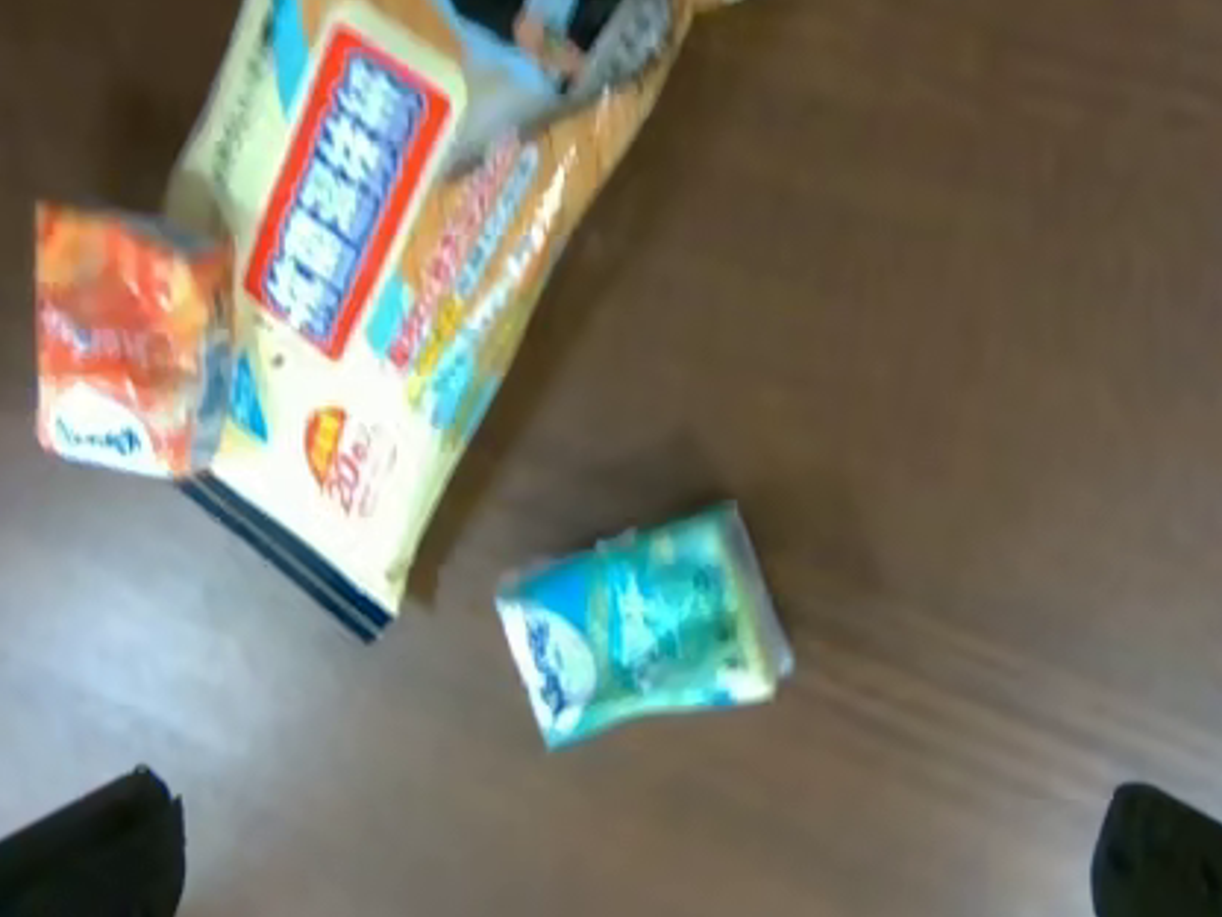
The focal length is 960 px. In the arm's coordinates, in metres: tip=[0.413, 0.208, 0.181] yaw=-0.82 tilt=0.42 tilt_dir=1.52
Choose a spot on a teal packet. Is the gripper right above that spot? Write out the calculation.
Teal packet: at (644, 627)
Where the gripper would land: (831, 519)
Gap right in the image ≈ -0.047 m
Gap up in the image ≈ -0.029 m
Image right, in the arm's axes = (cos(yaw), sin(yaw)) = (cos(-0.82), sin(-0.82)) = (0.682, -0.731)
Image up, in the arm's axes = (-sin(yaw), cos(yaw)) = (0.731, 0.682)
Move = gap right × image right + gap up × image up = -0.047 × (0.682, -0.731) + (-0.029) × (0.731, 0.682) = (-0.053, 0.015) m
Target = tip + move = (0.413, 0.208) + (-0.053, 0.015) = (0.360, 0.223) m
Distance to move = √((-0.053)² + 0.015²) = 0.055 m
Lined up (within 0.02 m)? 0.055 ≥ 0.02, so no
